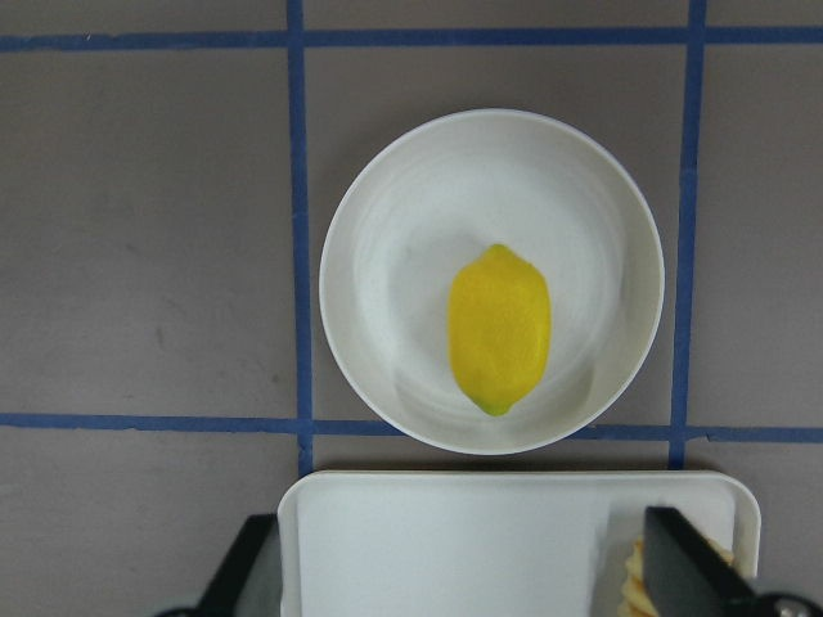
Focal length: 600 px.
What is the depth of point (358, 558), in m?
0.40
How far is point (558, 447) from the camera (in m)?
0.39
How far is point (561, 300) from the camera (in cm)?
37.0
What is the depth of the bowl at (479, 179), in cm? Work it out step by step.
True size: about 20.4 cm
Edges: (491, 109), (491, 454)
Size in pixels = 454 - 109 = 345 px
Distance = focal length * true size / size in pixels = 600 * 20.4 / 345 = 35.5 cm
